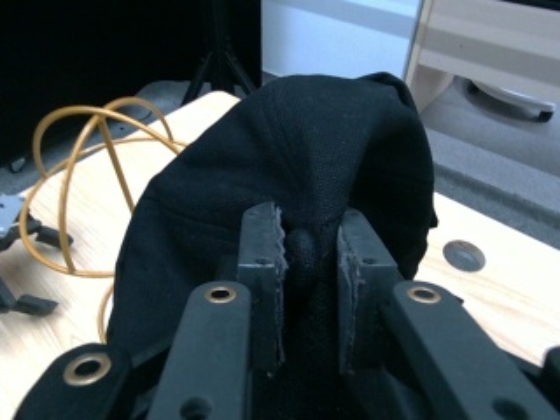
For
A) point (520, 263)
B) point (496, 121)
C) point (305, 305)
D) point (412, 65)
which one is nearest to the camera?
point (305, 305)

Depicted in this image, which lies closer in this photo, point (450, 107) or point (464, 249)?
point (464, 249)

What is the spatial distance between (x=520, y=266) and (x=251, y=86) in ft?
4.440

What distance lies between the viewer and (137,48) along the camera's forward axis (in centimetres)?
160.9

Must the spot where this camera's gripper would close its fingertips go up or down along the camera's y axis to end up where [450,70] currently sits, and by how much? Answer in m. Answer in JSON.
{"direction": "up", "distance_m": 0.512}

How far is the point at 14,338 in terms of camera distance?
1.324 ft

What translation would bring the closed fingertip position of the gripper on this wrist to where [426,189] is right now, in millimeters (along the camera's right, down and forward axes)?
(57, -15, 51)

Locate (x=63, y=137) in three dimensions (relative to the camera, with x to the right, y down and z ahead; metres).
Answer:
(-0.940, -0.317, 1.616)

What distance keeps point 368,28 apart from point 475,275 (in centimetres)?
127.7

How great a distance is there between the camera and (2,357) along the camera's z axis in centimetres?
38.8

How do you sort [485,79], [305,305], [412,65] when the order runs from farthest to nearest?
1. [412,65]
2. [485,79]
3. [305,305]

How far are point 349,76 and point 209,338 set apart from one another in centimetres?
172.7

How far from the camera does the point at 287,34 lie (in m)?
1.724

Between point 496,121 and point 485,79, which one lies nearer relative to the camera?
point 485,79

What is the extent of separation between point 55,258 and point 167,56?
1500 mm

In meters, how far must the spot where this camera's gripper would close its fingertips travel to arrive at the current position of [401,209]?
0.073

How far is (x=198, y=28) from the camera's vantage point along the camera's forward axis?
180.4cm

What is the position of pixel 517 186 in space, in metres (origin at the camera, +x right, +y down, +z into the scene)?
(0.884, -0.089, 1.442)

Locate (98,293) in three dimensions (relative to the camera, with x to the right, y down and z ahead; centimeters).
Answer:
(-21.6, 9.9, 44.4)

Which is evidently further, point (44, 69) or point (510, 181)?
point (510, 181)

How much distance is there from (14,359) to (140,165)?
1.067ft

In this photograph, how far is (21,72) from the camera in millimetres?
1303

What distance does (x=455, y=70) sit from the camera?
1.384m

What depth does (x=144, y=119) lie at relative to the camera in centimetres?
177.1

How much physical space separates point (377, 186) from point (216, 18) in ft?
5.016

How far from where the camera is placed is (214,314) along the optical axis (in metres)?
0.065

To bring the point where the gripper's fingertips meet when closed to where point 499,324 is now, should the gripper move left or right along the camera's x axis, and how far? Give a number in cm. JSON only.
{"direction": "right", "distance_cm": 23.1}
